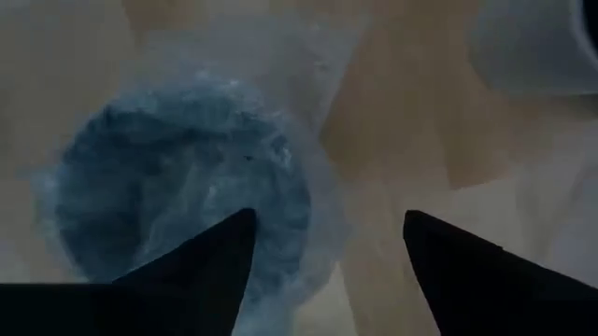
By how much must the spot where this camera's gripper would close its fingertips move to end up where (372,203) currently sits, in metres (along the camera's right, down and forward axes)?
(0.038, 0.004, 0.093)

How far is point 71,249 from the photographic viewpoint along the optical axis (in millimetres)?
121

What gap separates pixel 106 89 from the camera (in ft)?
0.615

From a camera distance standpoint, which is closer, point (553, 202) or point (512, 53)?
point (512, 53)

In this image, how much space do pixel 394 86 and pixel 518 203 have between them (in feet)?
0.383

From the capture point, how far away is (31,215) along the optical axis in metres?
0.202

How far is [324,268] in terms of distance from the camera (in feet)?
0.691

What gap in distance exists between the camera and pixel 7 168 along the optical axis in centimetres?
19.6

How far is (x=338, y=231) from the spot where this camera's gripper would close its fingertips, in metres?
0.101

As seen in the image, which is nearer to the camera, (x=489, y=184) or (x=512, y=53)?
(x=512, y=53)

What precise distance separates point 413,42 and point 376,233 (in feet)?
0.409

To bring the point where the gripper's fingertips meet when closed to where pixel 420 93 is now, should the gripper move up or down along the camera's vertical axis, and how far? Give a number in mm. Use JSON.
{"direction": "up", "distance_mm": 66}

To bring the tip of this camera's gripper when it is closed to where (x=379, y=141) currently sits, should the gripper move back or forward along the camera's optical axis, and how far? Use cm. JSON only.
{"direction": "forward", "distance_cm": 8.6}

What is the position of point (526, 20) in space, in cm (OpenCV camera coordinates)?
(10.9, -7.2, 14.4)

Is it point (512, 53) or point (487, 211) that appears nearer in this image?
point (512, 53)

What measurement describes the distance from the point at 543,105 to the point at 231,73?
7.83 inches

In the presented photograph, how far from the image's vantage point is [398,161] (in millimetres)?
198

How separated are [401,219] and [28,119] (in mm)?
250

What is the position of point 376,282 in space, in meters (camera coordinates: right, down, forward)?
(0.054, 0.080, 0.213)

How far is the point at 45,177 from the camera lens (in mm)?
197

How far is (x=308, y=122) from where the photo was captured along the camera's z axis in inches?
7.58

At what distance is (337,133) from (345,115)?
13 millimetres

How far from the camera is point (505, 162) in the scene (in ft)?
0.651

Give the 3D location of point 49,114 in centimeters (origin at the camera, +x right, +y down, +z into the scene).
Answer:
(-15.9, -3.5, 19.0)

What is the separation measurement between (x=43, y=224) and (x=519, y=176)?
321mm
